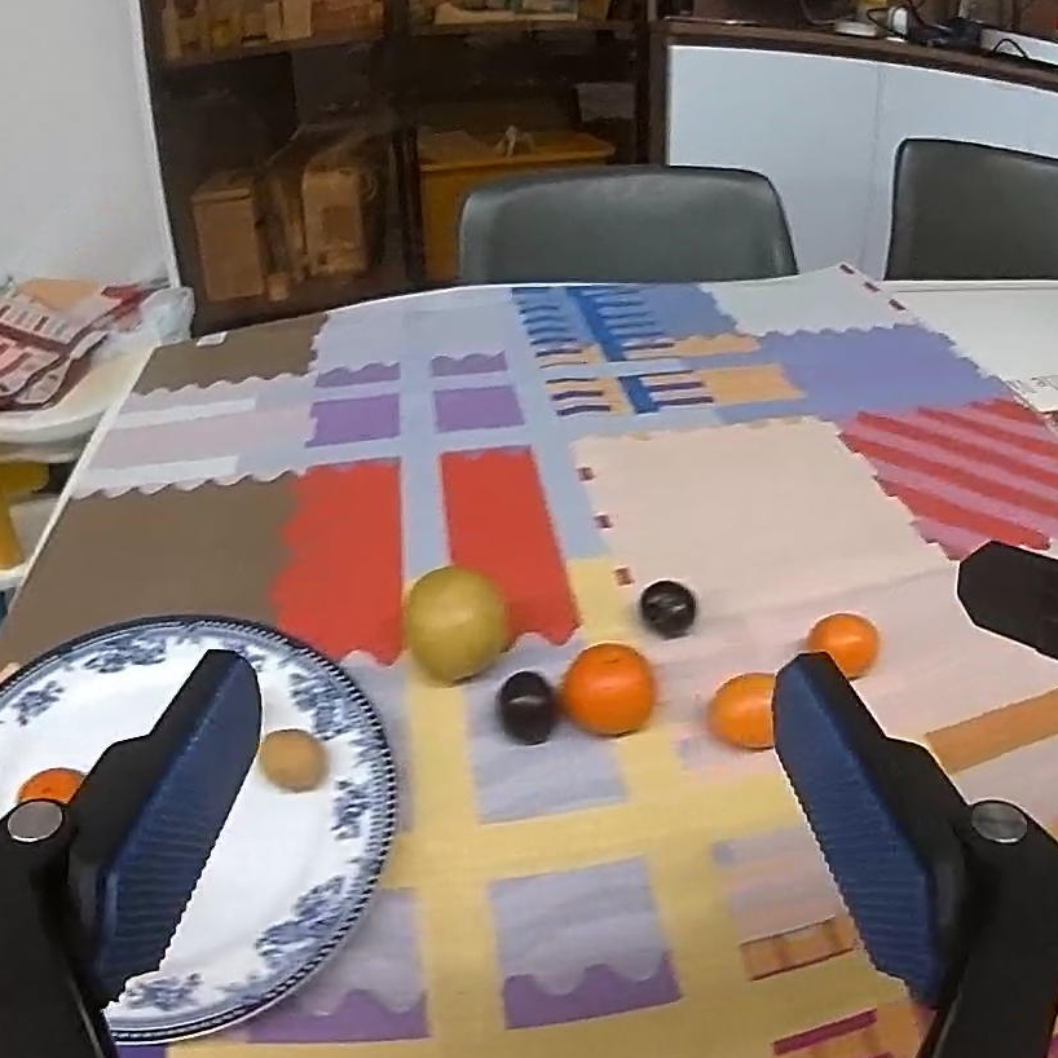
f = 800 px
In this photo, the way the yellow-green fruit at x=457, y=621 must go, left or right, to reach the blue-and-white plate at x=291, y=872 is left.
Vertical direction in the photo, the yellow-green fruit at x=457, y=621 to the blue-and-white plate at x=291, y=872: down.
